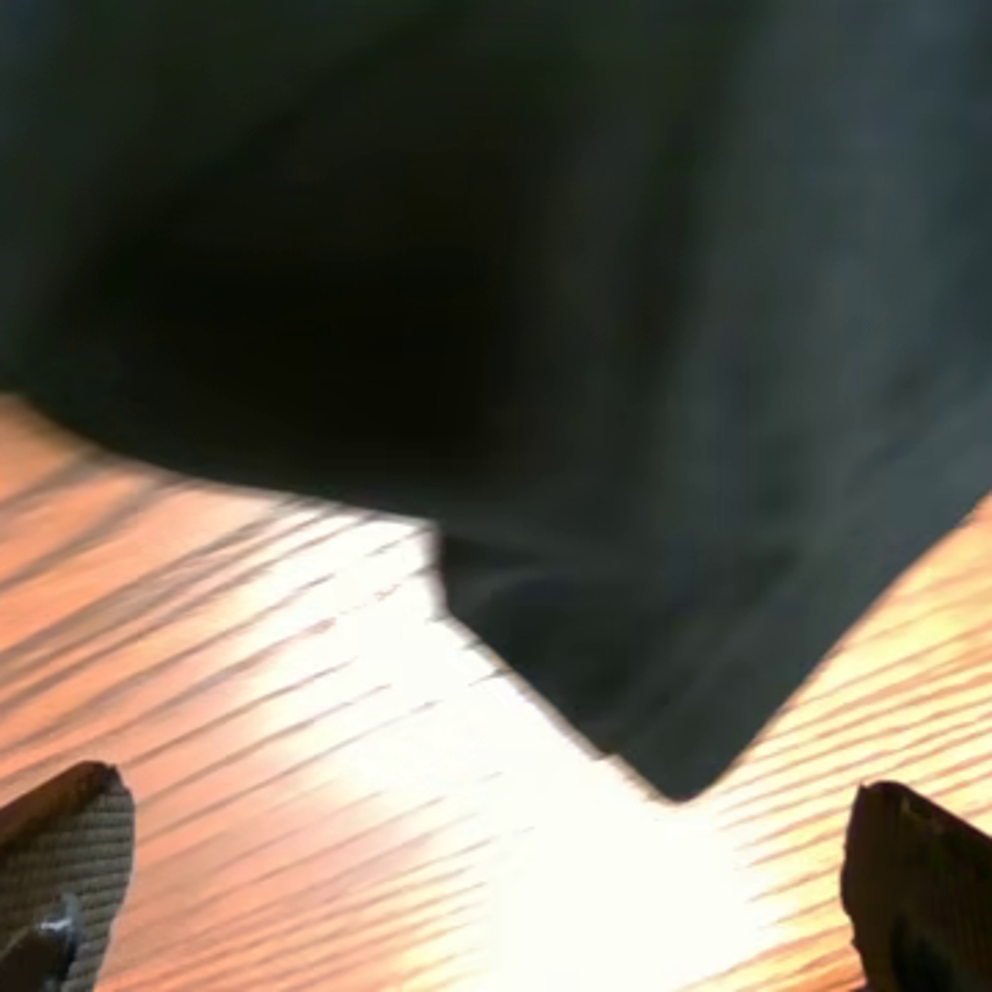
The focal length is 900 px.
Looking at this frame, should the TCP go left to align with the black garment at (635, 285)? nope
Compute the distance along the gripper's forward axis from the finger tips to the black garment. Answer in a sentence. The axial distance from the jaws to the black garment is 5.4 cm.
